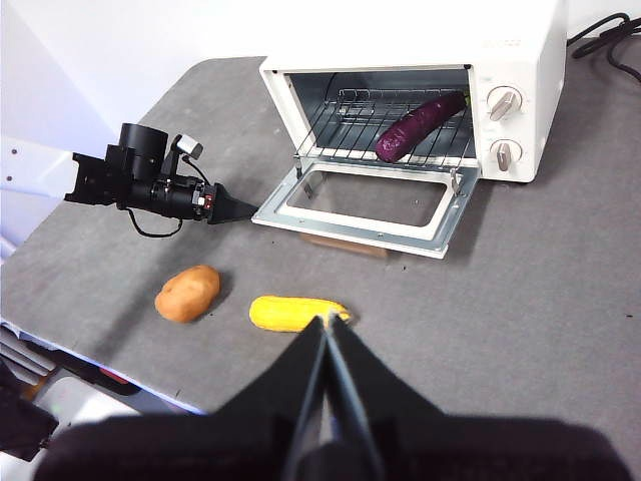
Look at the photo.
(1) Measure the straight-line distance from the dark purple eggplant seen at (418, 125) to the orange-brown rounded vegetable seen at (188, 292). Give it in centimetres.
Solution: 37.3 centimetres
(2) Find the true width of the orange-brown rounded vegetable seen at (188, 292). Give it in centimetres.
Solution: 9.3 centimetres
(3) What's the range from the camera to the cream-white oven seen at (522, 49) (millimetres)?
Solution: 464 millimetres
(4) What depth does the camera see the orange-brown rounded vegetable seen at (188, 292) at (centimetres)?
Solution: 61.0 centimetres
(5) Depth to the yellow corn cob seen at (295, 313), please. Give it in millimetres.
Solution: 549 millimetres
